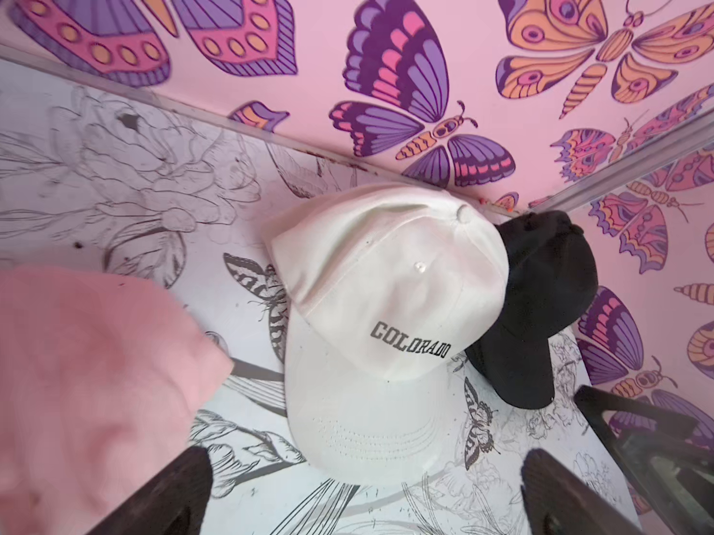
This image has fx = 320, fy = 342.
Input: How far must the fingertips go to be at the black cap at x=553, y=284? Tell me briefly.
Output: My estimate: 0.318 m.
